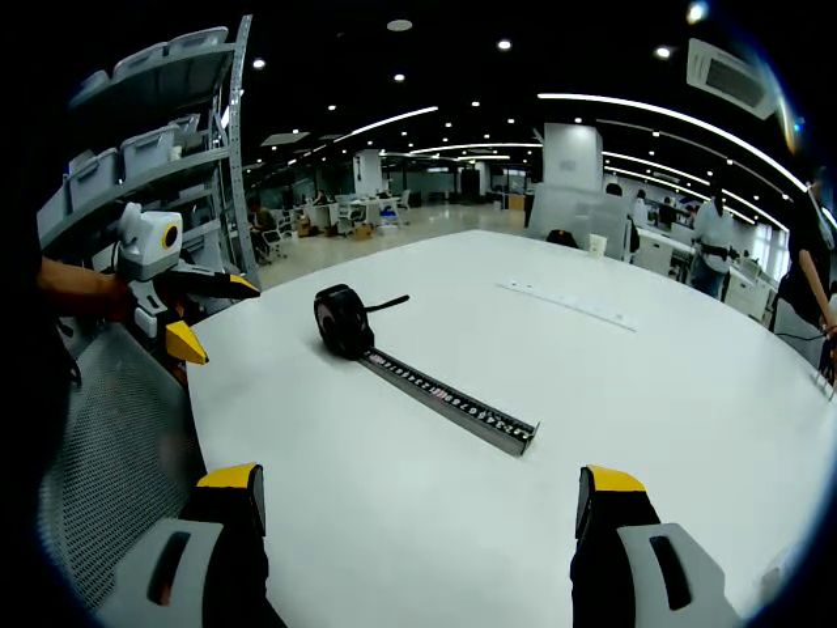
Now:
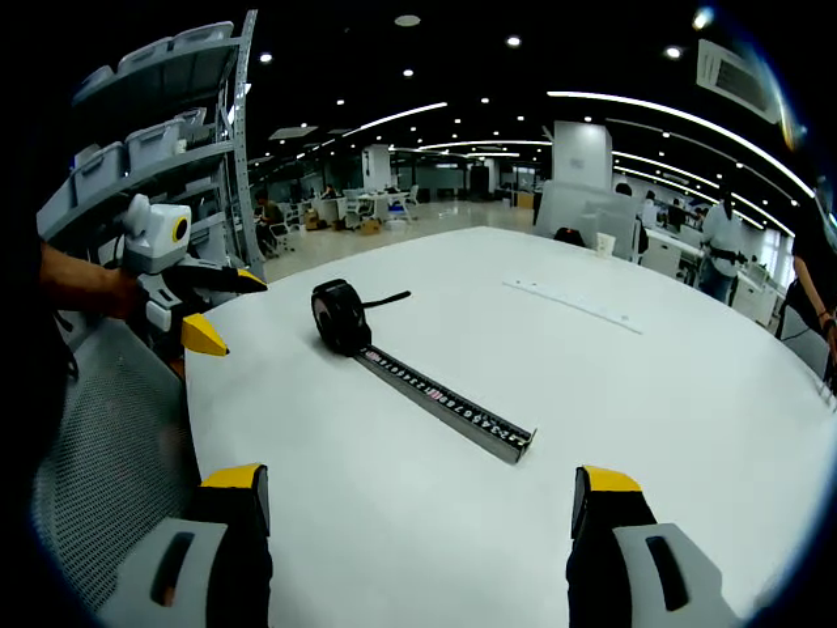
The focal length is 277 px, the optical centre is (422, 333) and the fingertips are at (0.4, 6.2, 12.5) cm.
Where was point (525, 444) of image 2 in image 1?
[529, 437]
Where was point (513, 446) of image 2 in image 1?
[518, 440]
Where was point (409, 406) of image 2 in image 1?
[414, 405]
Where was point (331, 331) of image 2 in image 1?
[335, 336]
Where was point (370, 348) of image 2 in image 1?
[374, 351]
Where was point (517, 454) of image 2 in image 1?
[521, 447]
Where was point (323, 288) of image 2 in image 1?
[326, 293]
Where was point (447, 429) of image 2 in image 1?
[452, 426]
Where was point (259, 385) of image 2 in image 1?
[259, 389]
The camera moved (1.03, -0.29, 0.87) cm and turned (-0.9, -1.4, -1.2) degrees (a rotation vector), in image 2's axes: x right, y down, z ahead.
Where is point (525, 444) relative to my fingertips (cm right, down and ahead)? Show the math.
In image 1: (529, 437)
Lens distortion: too large to triangulate
Estimated depth ~ 20.3 cm
Right of the camera ~ 8.4 cm
Down from the camera ~ 9.1 cm
Offset = (right, down, depth) - fingertips = (8.4, 9.1, 20.3) - (0.4, 6.2, 12.5) = (8.0, 2.9, 7.8) cm
Between the fingers? no
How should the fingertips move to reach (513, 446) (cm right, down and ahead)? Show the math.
In image 1: (518, 440)
Lens distortion: small
With the camera's turn undone = (518, 440) rotated by (0.9, 1.4, 1.2) degrees = (523, 438)
Disparity in x = 523 - 513 = 10 px
Pixels from centre = 523 - 422 = 101 px
Depth = (focal length * move right - pixels from centre * move ahead) / disparity = (277 * 1.03 - 101 * 0.87) / 10 = (285.31 - 87.87) / 10 = 197.44 / 10 = 19.7 cm
Right of the camera ~ 7.1 cm
Down from the camera ~ 8.9 cm
Offset = (right, down, depth) - fingertips = (7.1, 8.9, 19.7) - (0.4, 6.2, 12.5) = (6.7, 2.7, 7.2) cm
Between the fingers? no
